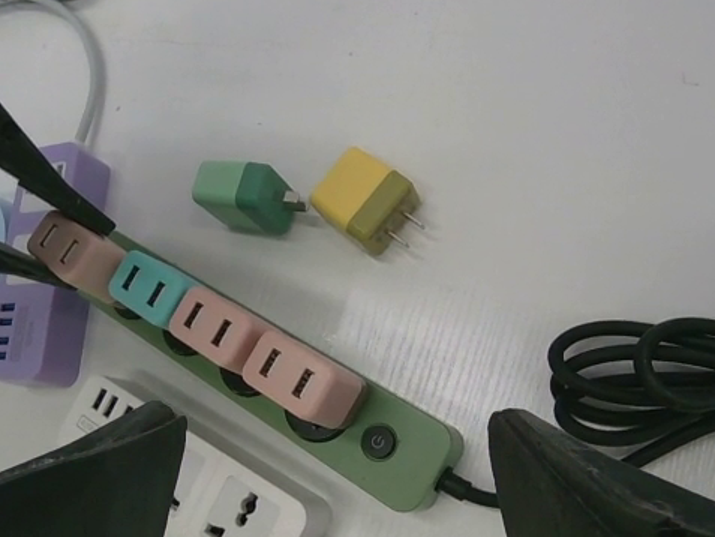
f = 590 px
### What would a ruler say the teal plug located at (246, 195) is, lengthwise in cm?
6.3 centimetres.

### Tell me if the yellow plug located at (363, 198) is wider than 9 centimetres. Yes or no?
No.

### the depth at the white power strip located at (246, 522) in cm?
28.2 centimetres.

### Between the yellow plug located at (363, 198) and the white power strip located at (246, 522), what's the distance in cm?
17.2 centimetres.

